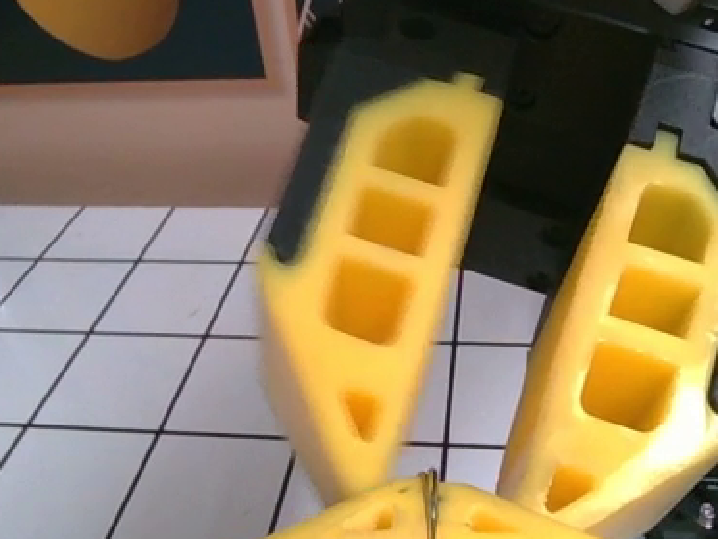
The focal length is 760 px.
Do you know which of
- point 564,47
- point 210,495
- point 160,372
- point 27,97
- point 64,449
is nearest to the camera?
point 564,47

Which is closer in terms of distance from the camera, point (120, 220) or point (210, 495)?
point (210, 495)

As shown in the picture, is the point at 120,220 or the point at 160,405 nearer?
the point at 160,405

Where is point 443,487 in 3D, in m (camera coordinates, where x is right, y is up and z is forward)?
(0.010, -0.025, 0.088)

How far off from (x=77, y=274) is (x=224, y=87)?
9.17 inches

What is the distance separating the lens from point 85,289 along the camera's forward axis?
69.1 centimetres

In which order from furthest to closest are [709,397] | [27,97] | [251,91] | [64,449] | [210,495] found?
[27,97], [251,91], [64,449], [210,495], [709,397]

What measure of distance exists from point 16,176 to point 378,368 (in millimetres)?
887

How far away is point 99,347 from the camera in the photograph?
2.049ft

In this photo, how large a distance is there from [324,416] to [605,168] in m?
0.076

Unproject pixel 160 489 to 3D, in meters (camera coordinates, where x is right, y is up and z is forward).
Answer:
(-0.127, -0.141, 0.503)

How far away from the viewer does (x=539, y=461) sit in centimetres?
9.4

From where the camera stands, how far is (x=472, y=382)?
1.799 ft

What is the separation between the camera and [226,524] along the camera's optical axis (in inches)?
18.75

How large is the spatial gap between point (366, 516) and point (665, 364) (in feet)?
0.148

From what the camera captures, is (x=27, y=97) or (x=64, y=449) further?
(x=27, y=97)

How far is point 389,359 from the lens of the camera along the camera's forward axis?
10.0 cm

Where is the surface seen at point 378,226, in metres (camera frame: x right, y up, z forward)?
(0.003, 0.006, 0.112)

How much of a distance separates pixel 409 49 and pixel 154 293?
1.934 ft

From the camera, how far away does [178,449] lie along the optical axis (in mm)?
530

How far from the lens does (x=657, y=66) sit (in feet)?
0.384

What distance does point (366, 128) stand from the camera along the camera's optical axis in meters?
0.113

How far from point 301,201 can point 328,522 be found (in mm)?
46
